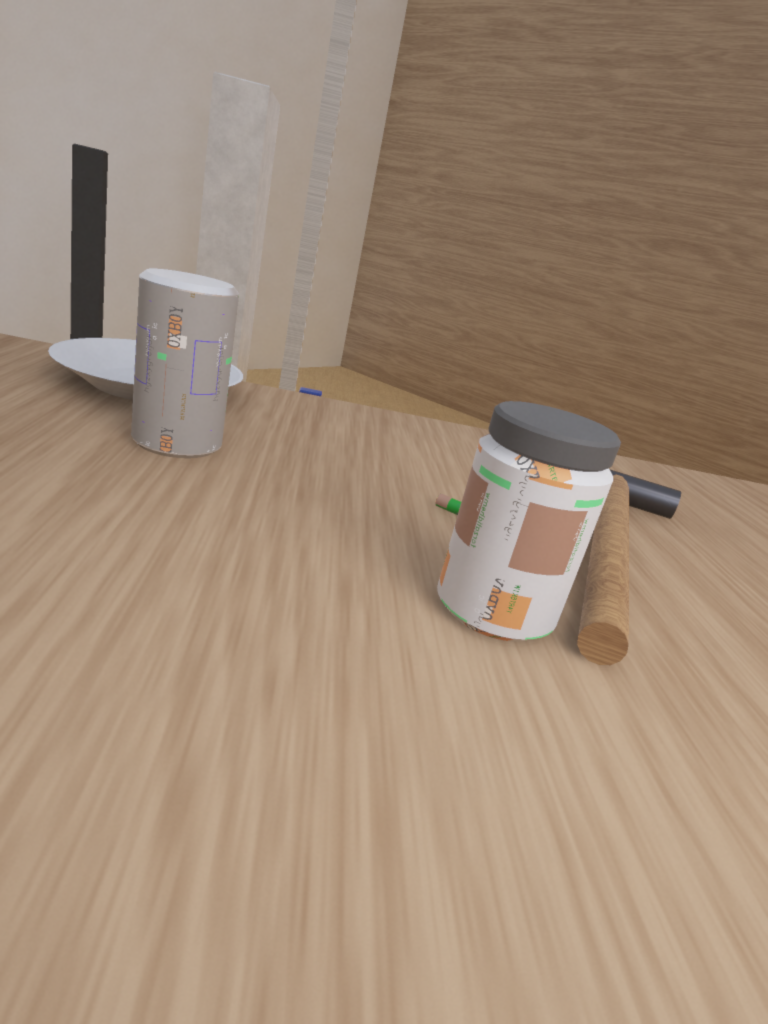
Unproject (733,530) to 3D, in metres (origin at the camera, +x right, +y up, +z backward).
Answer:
(0.324, -0.017, -0.577)

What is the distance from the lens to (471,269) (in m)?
3.490

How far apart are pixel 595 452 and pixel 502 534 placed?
0.057 m

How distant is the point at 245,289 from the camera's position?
7.494 ft

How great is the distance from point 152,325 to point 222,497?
0.124m

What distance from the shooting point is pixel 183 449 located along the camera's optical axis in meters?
0.447

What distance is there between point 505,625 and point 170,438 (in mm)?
271

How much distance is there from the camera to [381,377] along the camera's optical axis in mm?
4007

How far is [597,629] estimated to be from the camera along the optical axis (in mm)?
316

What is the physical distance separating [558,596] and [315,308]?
3.731m

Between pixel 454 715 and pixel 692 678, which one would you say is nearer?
pixel 454 715

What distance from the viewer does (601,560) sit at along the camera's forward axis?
1.277 ft

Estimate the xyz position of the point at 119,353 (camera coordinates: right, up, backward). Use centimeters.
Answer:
(-26.7, 16.0, -62.8)

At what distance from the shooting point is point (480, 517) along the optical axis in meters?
0.307

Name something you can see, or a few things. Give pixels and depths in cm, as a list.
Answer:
- jar [526,519]: 29.3 cm
- can [182,362]: 42.1 cm

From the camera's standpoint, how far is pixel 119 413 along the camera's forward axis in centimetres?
51.1

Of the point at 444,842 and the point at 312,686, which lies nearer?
the point at 444,842
